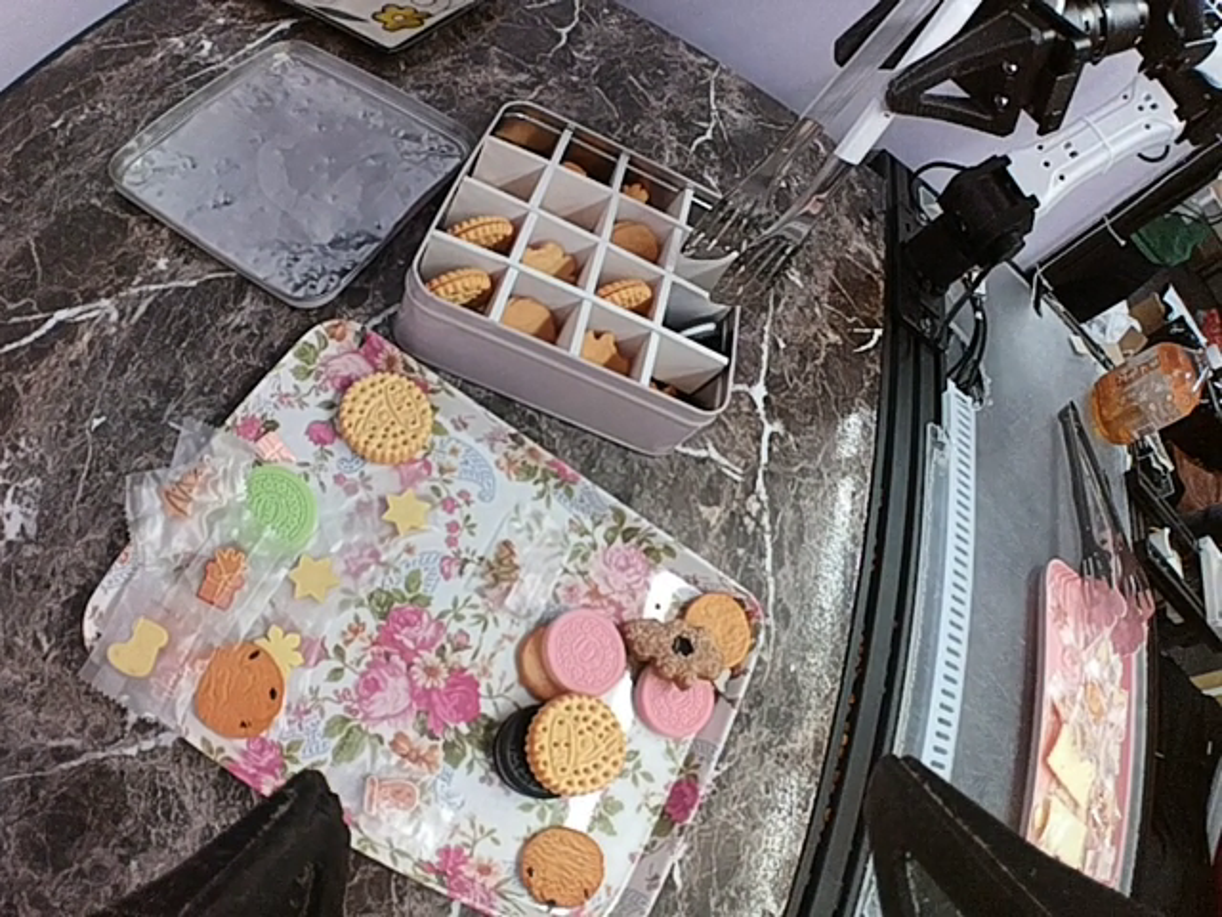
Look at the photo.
Someone directly in front of the camera, looking back at it, wants to face the lid at 298,161. Should they turn right or left?
right
If you covered the left half of this photo with your hand, would most of the lid at 298,161 still be visible?
no
